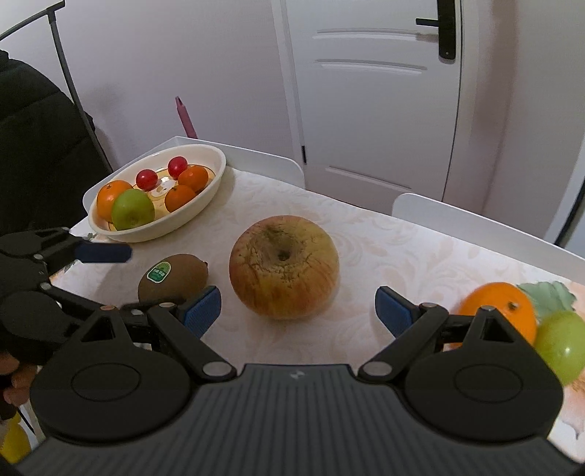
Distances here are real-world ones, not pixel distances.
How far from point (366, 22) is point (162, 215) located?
3.351 ft

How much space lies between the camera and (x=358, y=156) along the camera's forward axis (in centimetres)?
124.7

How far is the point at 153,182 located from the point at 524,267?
0.45 metres

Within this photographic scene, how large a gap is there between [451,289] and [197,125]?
100.6 cm

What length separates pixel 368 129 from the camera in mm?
1124

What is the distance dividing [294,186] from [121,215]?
0.20 m

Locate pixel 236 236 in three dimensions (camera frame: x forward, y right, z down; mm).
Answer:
(265, -59, 10)

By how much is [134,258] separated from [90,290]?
65mm

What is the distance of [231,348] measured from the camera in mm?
176

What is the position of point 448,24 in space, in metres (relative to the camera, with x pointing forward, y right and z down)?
(0.621, 0.517, -0.684)

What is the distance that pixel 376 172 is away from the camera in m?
1.24

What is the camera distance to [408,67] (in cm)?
83.8

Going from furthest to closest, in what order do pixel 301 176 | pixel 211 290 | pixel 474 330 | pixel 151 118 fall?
pixel 151 118, pixel 301 176, pixel 211 290, pixel 474 330

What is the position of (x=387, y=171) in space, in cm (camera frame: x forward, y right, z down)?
(119.7, 42.5, -25.7)

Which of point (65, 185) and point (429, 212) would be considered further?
point (65, 185)

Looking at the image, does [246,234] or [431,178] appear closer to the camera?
[246,234]

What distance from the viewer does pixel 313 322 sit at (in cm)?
18.5

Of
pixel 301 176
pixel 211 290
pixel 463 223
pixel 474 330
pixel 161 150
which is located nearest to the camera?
pixel 474 330

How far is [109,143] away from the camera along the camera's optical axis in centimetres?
68.7

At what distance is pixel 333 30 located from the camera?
0.91 metres

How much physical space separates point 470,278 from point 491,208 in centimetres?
79.8

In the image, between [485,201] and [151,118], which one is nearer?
[151,118]

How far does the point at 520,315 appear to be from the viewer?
11.2 cm
